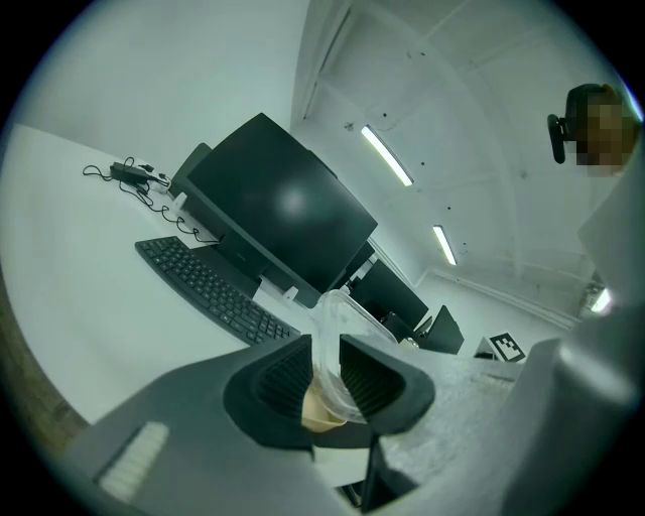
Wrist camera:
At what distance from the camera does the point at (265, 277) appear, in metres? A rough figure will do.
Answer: 0.59 m or so.
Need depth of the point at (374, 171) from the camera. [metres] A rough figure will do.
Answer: I'd estimate 2.93 m.
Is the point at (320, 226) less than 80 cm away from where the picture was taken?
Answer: Yes
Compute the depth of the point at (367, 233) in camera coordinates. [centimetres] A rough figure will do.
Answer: It's 49 cm away.
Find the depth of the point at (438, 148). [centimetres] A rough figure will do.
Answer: It's roughly 169 cm from the lens.
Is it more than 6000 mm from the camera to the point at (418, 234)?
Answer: No
